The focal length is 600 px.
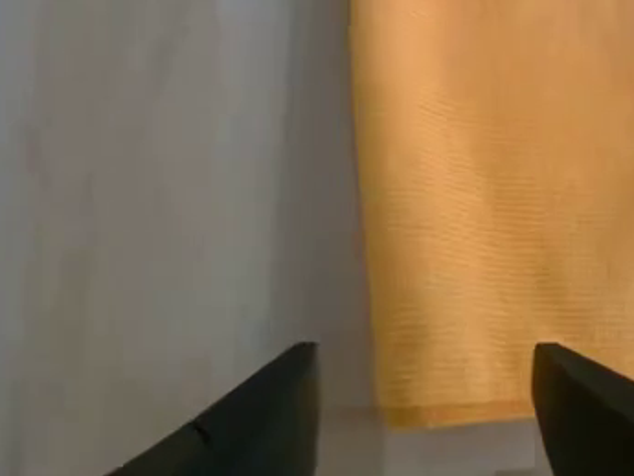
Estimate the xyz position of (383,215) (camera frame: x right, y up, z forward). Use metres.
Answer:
(0.018, 0.006, 0.160)

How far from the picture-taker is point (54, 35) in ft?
0.58

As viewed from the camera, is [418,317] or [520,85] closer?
[418,317]

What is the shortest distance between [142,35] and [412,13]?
78 mm

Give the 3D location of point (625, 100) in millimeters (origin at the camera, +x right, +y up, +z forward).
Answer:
(96, 43, 178)

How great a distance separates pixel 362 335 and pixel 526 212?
0.191ft

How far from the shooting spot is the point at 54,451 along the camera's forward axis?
15.6cm

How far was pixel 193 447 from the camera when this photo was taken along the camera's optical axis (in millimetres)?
66

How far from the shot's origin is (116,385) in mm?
160

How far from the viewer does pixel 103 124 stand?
173 millimetres

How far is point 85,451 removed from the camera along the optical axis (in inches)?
6.15

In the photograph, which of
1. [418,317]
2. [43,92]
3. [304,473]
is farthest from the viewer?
[43,92]

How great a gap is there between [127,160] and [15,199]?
30 millimetres

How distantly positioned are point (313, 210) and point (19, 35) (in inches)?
3.68

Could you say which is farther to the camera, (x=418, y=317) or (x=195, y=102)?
(x=195, y=102)

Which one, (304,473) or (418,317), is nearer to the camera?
(304,473)

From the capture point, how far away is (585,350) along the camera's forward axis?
15.6 centimetres

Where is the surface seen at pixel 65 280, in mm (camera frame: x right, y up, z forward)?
(-65, -11, 164)

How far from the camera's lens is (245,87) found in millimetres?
179

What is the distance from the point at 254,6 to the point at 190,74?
0.095 feet

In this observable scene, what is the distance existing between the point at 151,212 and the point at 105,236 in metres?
0.01

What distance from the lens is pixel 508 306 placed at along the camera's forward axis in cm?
15.8

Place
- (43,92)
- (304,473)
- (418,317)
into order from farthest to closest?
(43,92) → (418,317) → (304,473)
